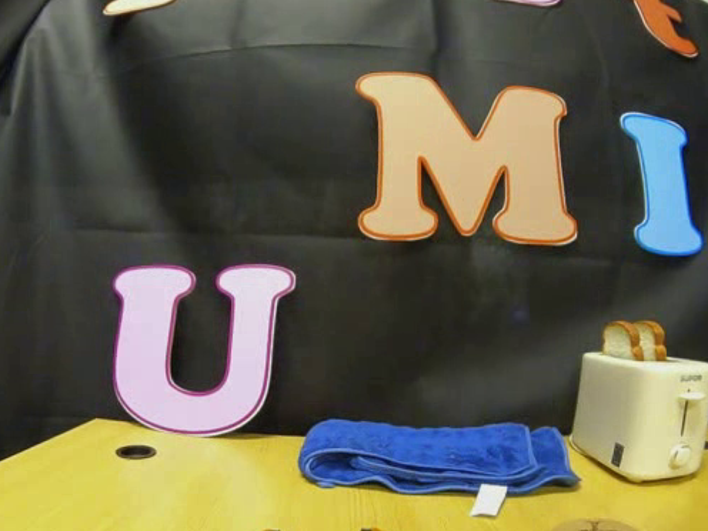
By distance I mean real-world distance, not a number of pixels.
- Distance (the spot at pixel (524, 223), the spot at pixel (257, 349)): 45.2 cm
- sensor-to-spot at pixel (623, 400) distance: 45.2 cm
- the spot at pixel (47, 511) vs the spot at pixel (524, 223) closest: the spot at pixel (47, 511)
